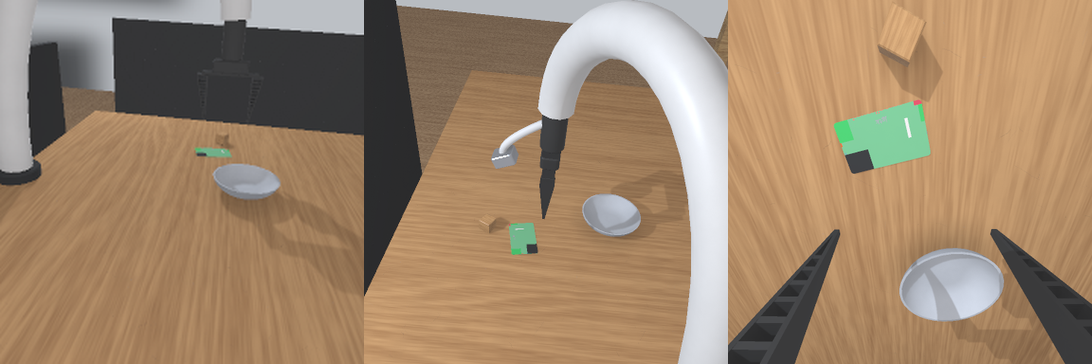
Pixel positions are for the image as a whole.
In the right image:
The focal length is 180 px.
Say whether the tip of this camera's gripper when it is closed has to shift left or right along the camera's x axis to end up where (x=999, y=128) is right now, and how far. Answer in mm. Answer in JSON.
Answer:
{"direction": "right", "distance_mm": 84}

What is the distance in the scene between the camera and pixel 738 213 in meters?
0.20

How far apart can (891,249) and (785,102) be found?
0.664 ft

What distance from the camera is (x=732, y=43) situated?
0.14m

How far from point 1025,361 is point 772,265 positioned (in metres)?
0.50

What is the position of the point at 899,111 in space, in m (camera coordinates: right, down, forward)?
(-0.011, -0.065, 0.172)

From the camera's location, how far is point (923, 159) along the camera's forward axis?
0.638 feet

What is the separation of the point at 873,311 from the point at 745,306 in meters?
0.20

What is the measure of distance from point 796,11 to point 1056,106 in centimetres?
23.6

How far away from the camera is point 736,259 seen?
0.754ft

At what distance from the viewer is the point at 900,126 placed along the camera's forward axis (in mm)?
177

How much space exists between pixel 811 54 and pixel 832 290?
29.7 cm

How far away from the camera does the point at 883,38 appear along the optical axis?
127 millimetres

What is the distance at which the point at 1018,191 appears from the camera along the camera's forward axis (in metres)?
0.22

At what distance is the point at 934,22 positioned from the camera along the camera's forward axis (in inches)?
5.82

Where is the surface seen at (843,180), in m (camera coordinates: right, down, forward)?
(-0.074, -0.002, 0.196)

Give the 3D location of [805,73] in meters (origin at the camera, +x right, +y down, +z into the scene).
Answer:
(-0.091, -0.094, 0.152)

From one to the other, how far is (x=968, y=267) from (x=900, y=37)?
0.878 feet

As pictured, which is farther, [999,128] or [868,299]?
[868,299]

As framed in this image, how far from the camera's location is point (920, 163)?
196mm

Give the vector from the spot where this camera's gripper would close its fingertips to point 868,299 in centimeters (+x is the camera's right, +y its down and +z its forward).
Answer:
(-6.7, 15.0, 16.4)
